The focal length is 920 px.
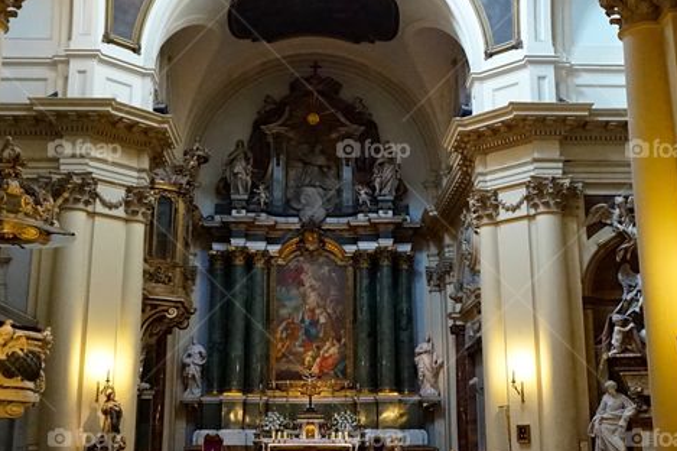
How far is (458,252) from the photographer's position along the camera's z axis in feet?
76.1

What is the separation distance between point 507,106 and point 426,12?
17.8ft

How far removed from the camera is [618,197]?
1663cm

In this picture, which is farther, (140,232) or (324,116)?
(324,116)

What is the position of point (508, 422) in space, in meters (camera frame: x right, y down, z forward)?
(3.12, 3.59, 17.01)

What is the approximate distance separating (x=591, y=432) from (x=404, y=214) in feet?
39.9

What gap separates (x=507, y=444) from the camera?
672 inches

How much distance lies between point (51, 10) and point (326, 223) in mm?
11011

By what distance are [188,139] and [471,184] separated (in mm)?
9343

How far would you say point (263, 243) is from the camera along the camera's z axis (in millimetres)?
25948

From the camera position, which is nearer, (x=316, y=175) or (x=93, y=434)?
(x=93, y=434)

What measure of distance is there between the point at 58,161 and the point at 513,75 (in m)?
8.81

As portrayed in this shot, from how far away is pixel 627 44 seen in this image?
954 centimetres

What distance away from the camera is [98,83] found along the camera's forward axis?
56.1 feet

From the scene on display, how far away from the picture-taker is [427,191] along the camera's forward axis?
2668cm

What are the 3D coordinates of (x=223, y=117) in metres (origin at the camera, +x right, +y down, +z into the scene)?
(-3.39, -3.17, 26.95)

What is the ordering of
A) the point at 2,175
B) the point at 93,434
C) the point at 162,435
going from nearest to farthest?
the point at 2,175 < the point at 93,434 < the point at 162,435

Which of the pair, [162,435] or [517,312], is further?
[162,435]

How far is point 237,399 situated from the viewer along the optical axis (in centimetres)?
2440

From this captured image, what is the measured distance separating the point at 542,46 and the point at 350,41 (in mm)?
8939

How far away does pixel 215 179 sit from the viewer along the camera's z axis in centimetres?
2685

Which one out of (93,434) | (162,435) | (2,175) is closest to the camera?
(2,175)

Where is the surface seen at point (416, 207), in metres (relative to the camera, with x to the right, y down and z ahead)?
(2.29, -0.55, 27.02)
